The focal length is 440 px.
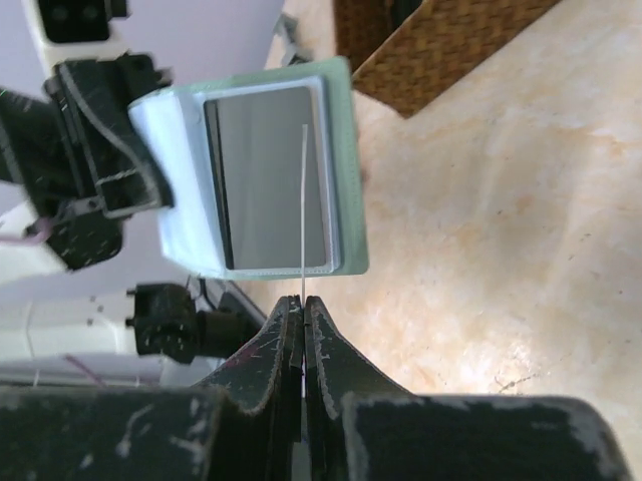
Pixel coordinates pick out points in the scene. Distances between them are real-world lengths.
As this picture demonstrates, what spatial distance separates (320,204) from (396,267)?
0.630 ft

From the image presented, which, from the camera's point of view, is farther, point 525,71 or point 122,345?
point 122,345

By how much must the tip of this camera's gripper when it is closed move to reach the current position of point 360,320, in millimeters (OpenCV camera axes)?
(43, 53, 258)

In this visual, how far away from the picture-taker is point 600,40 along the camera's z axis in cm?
27.2

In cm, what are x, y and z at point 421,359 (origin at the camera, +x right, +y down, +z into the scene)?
(7.8, 9.2, 33.7)

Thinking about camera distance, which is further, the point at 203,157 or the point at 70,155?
the point at 70,155

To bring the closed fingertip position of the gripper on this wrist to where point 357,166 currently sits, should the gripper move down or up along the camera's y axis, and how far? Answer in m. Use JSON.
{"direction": "up", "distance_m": 0.056}

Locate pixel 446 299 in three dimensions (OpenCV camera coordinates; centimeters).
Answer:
(9.5, 4.4, 32.9)

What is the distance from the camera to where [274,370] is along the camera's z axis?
0.267 feet

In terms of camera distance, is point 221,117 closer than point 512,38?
Yes

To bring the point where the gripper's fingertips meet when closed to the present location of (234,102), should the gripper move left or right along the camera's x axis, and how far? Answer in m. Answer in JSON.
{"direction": "left", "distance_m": 0.034}

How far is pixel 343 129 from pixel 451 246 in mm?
174

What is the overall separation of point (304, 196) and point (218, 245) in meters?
0.05

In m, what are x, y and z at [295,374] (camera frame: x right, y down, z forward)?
(-0.005, 0.026, 0.085)

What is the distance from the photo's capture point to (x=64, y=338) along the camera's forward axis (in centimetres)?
47.2

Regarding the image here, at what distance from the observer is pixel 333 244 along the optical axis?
0.21m

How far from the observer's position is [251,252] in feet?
0.72

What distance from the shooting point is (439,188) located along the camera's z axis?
35.9cm

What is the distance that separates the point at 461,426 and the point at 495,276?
289 millimetres

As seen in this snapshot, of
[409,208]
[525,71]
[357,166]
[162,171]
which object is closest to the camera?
[357,166]

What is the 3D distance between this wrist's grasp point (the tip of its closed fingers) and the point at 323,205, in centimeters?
6.9

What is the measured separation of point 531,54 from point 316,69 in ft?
0.66

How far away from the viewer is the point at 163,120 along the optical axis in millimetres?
218

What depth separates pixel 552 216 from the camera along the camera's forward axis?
275mm

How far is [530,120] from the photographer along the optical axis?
0.30m

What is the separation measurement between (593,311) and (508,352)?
5.9 cm

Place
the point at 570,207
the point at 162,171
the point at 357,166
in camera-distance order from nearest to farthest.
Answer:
the point at 357,166
the point at 162,171
the point at 570,207
